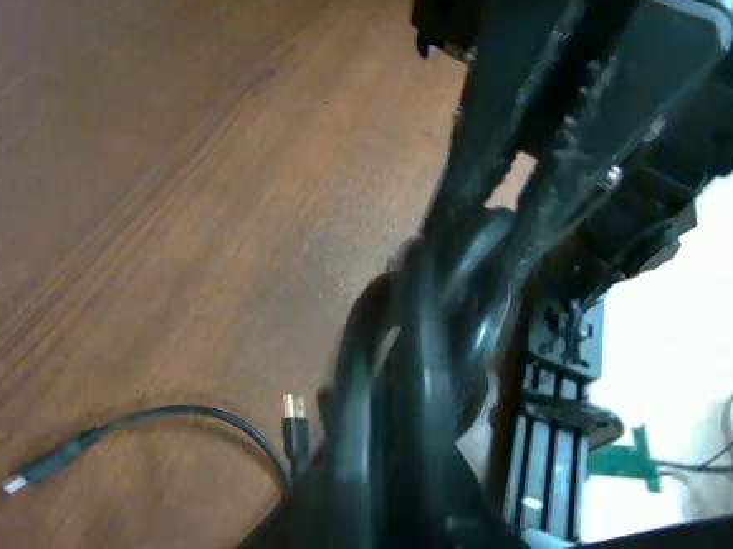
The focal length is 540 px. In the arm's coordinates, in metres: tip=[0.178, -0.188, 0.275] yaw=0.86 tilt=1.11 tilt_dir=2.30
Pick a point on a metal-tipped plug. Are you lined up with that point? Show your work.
Metal-tipped plug: pixel (47, 465)
Where the gripper would land, going straight down: (394, 441)
Error right in the picture ≈ -0.145 m
Error up in the picture ≈ 0.057 m (measured parallel to the ground, though from here the point appears below the landing spot)
Picture right, in the arm's axes = (cos(yaw), sin(yaw)) = (cos(0.86), sin(0.86)) = (0.652, 0.758)
Picture up, in the arm's axes = (-sin(yaw), cos(yaw)) = (-0.758, 0.652)
Move = error right × picture right + error up × picture up = -0.145 × (0.652, 0.758) + 0.057 × (-0.758, 0.652) = (-0.138, -0.073) m
Target = tip + move = (0.178, -0.188) + (-0.138, -0.073) = (0.040, -0.261) m
Distance to move = √((-0.138)² + (-0.073)²) = 0.156 m
Lined up (within 0.02 m)? 0.156 ≥ 0.02, so no
